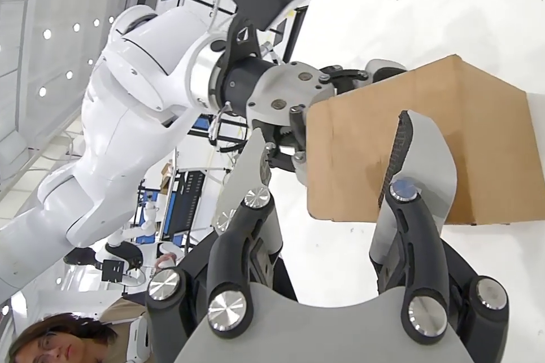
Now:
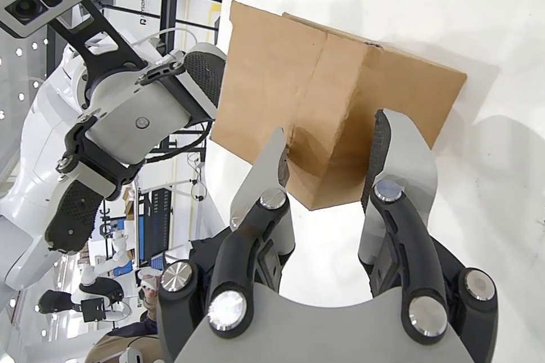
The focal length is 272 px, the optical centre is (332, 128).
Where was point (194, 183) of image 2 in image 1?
[227, 172]
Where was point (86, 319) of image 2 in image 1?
[103, 278]
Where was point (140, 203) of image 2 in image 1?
[175, 180]
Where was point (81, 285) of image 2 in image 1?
[107, 245]
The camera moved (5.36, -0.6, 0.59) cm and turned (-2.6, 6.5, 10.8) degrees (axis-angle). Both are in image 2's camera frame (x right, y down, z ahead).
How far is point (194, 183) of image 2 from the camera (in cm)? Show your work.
In image 1: (227, 172)
Lens distortion: small
Corrected for the turn = (227, 172) rotated by (2.6, -6.5, -10.8) degrees = (201, 184)
Disparity in x = 201 − 194 = 7 px, too small to triangulate
Estimated depth ≈ 308.7 cm
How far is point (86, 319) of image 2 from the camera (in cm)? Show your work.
In image 1: (103, 278)
Lens distortion: too large to triangulate
Estimated depth ≈ 182.0 cm
